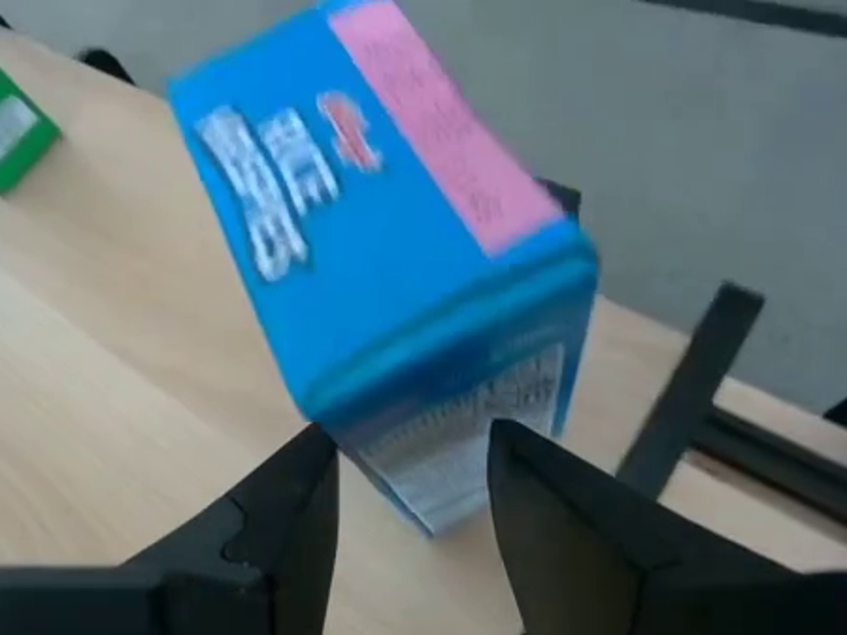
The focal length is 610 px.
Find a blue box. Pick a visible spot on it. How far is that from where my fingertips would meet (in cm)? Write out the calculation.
Where the fingertips would meet: pixel (418, 448), depth ≈ 10.9 cm
Blue box: pixel (415, 260), depth ≈ 8.0 cm
Ahead = object depth - fingertip depth = 8.0 - 10.9 = -2.9 cm
Right of the fingertips ≈ -0.3 cm
Down from the fingertips ≈ -3.0 cm
Straight-line distance = √(ahead² + right² + down²) = √((-2.9)² + (-0.3)² + (-3.0)²) = 4.2 cm
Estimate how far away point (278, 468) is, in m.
0.083
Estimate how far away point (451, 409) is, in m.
0.097
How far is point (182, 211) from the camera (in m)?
0.258
